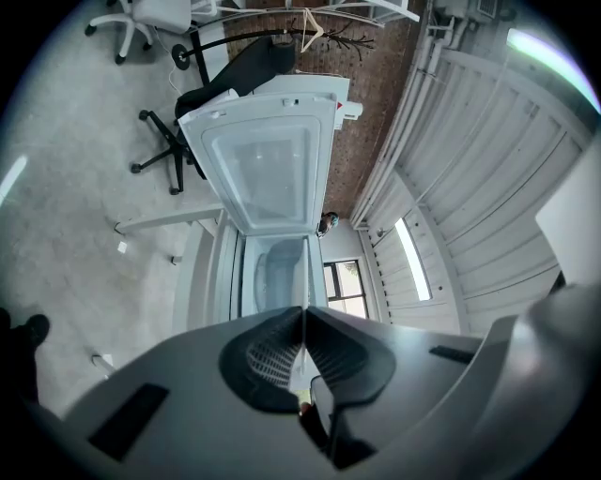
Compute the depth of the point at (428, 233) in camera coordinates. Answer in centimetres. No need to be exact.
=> 113 cm
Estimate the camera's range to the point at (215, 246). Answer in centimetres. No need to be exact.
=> 25 cm
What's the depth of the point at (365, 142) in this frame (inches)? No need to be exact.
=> 57 in
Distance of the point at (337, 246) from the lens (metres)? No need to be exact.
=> 2.61 m
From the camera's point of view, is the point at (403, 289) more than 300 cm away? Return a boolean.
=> false
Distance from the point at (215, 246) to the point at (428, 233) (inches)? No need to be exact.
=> 66 in
